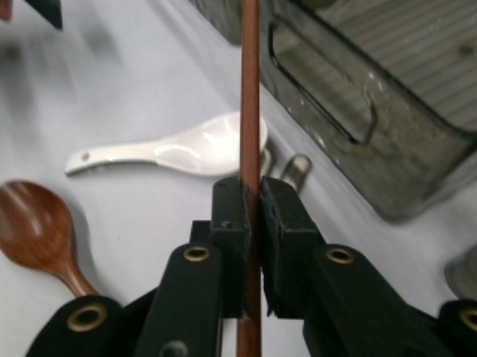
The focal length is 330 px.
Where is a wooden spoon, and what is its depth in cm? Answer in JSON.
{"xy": [30, 214], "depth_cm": 18.4}
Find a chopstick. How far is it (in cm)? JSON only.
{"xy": [249, 323], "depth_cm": 8.1}
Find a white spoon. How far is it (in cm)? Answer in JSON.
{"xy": [198, 152], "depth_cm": 19.6}
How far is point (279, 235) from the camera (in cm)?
7.4
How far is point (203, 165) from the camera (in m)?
0.189
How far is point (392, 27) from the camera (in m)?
0.241
